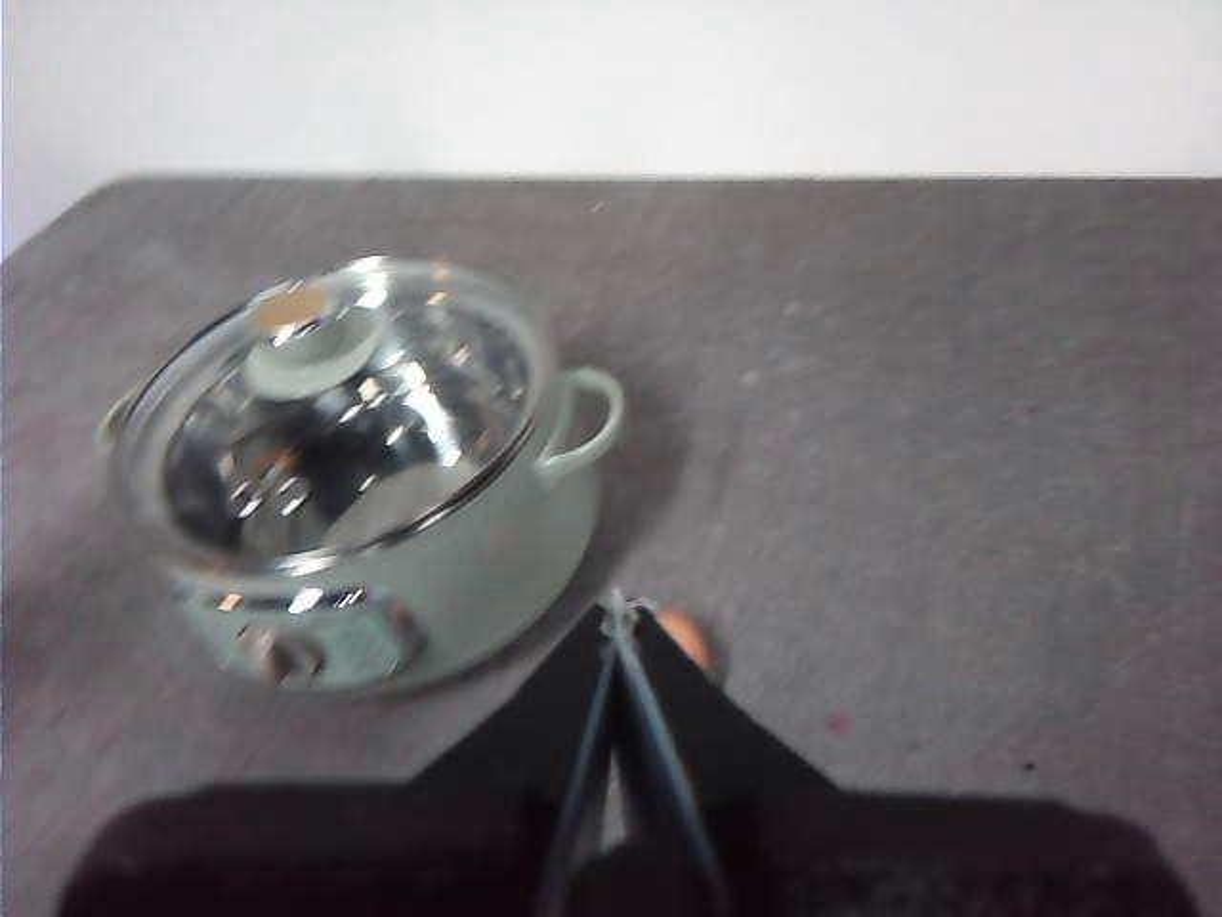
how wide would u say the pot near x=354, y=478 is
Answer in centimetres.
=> 22 cm
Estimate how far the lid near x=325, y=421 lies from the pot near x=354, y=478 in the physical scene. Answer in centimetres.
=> 4 cm
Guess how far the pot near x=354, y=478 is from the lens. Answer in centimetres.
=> 56 cm
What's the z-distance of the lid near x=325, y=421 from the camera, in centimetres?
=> 53 cm
